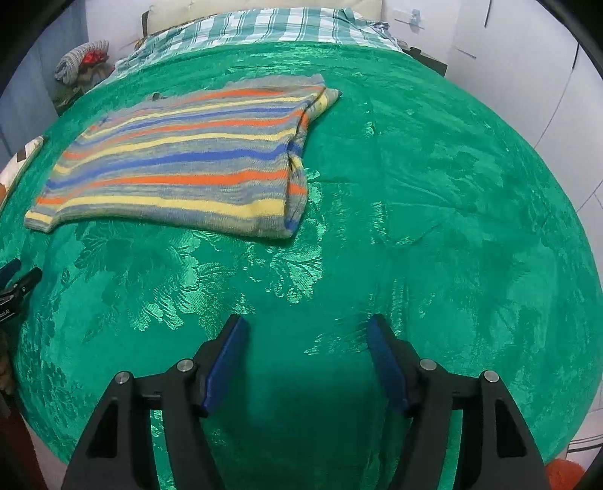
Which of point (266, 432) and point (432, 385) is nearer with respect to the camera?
point (432, 385)

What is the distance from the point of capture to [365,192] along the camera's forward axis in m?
0.151

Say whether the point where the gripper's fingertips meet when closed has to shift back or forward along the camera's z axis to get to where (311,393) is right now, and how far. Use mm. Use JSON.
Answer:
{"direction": "back", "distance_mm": 39}

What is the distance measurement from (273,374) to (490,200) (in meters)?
0.226

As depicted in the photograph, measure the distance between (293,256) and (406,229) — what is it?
0.073 m

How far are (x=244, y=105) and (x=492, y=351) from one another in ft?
0.997

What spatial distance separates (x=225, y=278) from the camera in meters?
0.116

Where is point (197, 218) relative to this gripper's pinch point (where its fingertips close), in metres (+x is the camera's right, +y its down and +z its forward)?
(-0.066, -0.062, 0.001)

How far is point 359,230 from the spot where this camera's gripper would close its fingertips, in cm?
6.3

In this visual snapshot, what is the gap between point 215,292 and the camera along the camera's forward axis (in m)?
0.112

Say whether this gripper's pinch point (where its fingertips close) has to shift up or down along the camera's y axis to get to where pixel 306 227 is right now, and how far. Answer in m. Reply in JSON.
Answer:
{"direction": "up", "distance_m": 0.056}

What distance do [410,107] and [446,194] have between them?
177mm

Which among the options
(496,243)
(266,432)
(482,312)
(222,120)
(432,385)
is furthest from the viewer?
(222,120)

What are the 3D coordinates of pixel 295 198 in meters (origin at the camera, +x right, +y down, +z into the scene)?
(-0.005, -0.037, 0.138)

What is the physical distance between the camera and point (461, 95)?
315mm

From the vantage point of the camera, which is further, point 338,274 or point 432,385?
point 338,274

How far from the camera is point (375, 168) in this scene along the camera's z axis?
167mm

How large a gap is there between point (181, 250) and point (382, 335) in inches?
4.54

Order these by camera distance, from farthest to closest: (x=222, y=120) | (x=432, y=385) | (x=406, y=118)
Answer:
(x=406, y=118) > (x=222, y=120) > (x=432, y=385)

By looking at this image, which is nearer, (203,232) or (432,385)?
(432,385)

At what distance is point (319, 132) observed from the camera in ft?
0.620

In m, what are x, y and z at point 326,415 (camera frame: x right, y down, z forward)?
(0.010, 0.069, 0.086)

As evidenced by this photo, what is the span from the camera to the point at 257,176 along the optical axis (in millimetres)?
139

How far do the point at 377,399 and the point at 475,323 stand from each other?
0.073 meters

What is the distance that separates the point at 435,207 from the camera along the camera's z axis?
0.147 meters

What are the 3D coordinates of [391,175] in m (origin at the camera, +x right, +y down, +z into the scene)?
(0.068, -0.066, 0.164)

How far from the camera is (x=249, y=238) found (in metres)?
0.129
